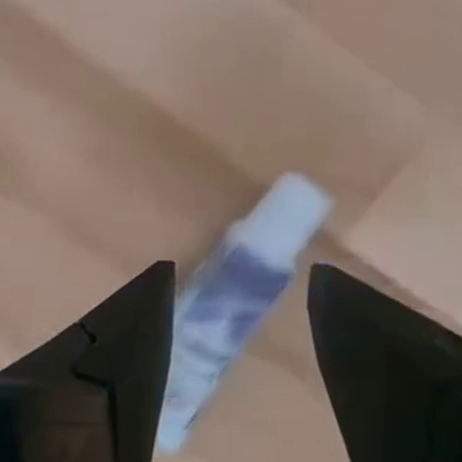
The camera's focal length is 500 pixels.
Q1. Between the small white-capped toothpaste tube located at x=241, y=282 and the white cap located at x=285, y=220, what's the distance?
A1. 2.0 cm

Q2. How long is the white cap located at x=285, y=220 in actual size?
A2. 2.4 cm

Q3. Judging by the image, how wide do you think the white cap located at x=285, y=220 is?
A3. 1.6 cm

